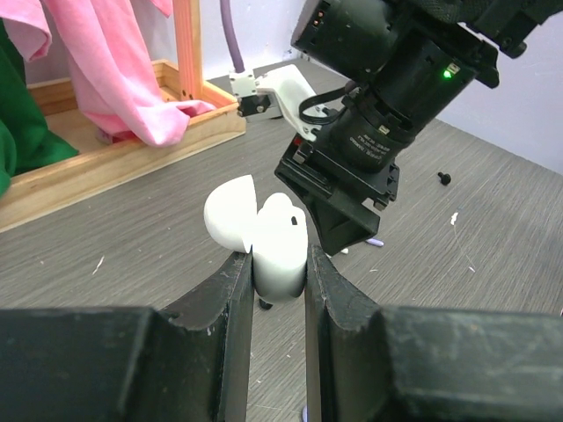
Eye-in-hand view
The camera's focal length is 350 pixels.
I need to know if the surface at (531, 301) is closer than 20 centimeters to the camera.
no
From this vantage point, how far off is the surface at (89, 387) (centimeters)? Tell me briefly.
The distance between the lens and the surface at (89, 387) is 3.0 centimeters.
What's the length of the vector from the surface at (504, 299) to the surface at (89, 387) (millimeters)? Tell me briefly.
The estimated distance from the surface at (89, 387) to the surface at (504, 299) is 449 millimeters.
